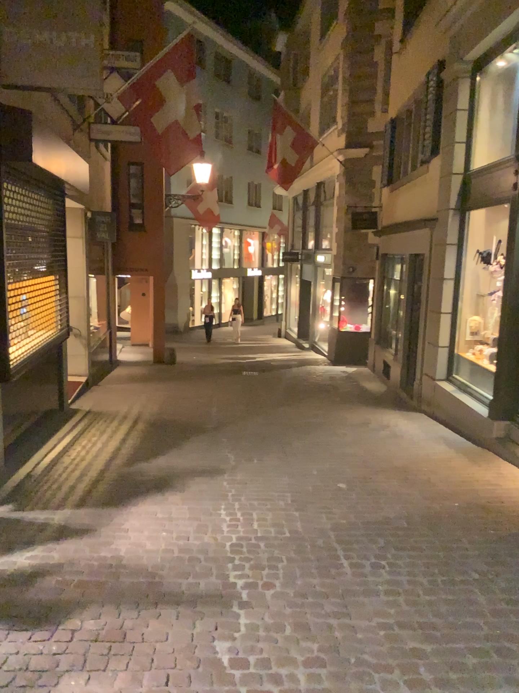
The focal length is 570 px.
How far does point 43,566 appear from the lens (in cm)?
329

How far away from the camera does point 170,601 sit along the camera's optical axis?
296 centimetres

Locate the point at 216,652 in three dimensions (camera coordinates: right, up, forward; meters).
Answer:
(-0.19, -1.40, 2.56)

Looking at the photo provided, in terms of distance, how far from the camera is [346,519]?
4160 millimetres

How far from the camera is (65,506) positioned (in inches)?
166

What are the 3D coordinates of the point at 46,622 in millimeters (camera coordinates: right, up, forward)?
(-1009, -1345, 2730)

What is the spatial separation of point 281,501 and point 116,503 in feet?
4.12

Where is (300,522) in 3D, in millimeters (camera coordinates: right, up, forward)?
(295, -1302, 4086)

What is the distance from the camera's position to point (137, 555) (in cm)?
346

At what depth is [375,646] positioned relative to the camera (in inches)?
104

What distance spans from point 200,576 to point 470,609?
1453 millimetres

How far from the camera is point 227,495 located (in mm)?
4574

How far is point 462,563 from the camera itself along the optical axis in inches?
138

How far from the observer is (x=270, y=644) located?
104 inches
